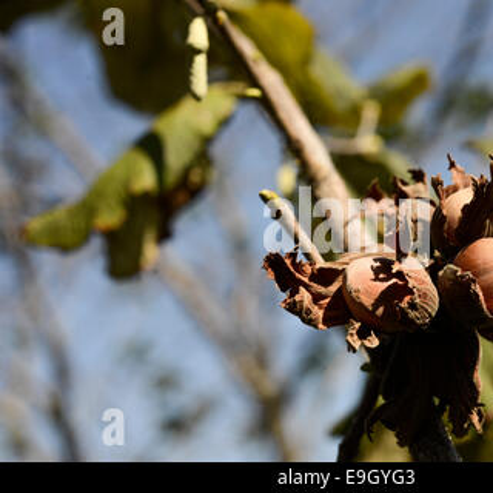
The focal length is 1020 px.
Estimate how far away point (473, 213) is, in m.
0.196
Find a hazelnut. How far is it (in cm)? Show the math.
Pixel: (390, 293)
Endpoints: (344, 279), (436, 308)
Size in pixels = sqrt((436 - 344)^2 + (308 - 279)^2) = 96 px
Physical size: about 1.8 cm
Depth = focal length * physical size / size in pixels = 1020 * 1.8 / 96 = 19.1 cm
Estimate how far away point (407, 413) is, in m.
0.192
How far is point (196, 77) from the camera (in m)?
0.231
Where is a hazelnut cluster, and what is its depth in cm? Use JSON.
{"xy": [433, 301], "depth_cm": 18.9}
